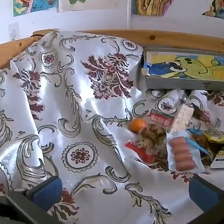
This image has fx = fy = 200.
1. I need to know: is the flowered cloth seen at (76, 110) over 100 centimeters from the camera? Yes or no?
no
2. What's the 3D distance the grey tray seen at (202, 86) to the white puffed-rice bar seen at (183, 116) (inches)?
approximately 6.5 inches
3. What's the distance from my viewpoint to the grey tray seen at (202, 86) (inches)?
approximately 19.8 inches
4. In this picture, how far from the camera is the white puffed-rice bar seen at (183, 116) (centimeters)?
approximately 39.9 centimeters
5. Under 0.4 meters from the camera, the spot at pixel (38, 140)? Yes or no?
yes
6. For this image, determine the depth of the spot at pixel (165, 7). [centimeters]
approximately 70.3 centimeters
